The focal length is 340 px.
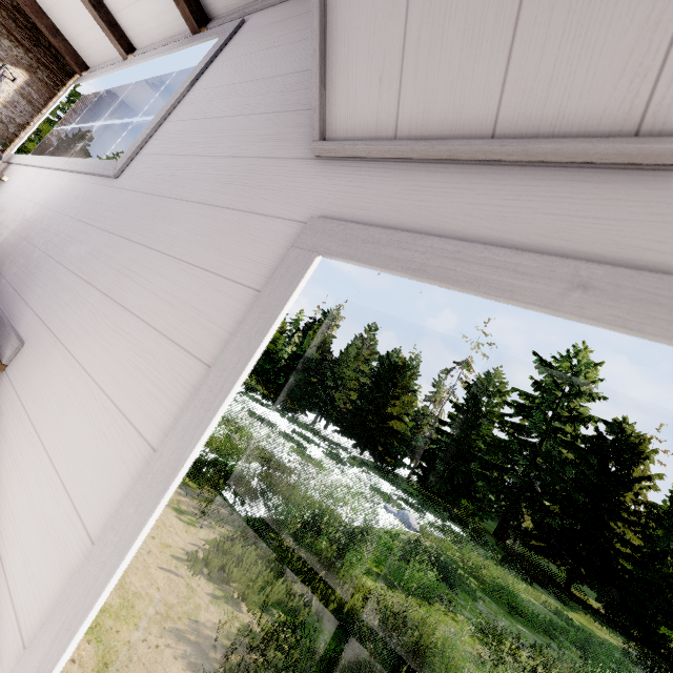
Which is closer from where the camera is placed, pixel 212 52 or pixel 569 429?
pixel 212 52

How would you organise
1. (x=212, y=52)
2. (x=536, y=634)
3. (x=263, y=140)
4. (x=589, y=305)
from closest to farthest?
1. (x=589, y=305)
2. (x=263, y=140)
3. (x=212, y=52)
4. (x=536, y=634)

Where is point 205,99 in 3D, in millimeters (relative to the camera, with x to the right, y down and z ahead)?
(-631, -1142, 1621)

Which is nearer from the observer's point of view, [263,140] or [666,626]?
[263,140]

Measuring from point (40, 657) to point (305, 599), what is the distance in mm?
6225

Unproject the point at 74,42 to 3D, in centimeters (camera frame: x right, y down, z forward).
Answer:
(-255, -285, 327)

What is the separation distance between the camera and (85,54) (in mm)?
3316

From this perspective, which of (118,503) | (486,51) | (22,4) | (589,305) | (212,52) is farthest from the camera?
(22,4)

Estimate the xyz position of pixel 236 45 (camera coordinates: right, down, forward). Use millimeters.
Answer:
(-530, -1535, 1776)

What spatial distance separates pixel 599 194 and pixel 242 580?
6.58m

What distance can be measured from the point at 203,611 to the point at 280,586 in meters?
1.55

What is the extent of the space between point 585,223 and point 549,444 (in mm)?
49220

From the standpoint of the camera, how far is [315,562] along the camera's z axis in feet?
22.0

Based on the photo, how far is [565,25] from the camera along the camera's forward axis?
1.89ft

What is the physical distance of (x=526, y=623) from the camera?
13273 millimetres

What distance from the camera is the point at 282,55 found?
4.75 feet

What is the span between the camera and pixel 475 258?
23.7 inches

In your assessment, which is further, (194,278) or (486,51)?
(194,278)

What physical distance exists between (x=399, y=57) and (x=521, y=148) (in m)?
0.37

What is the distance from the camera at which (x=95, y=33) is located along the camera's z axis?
2.96m

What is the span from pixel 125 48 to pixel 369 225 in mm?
3418

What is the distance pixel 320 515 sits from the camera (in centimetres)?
835

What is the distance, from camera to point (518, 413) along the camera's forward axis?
40031 millimetres
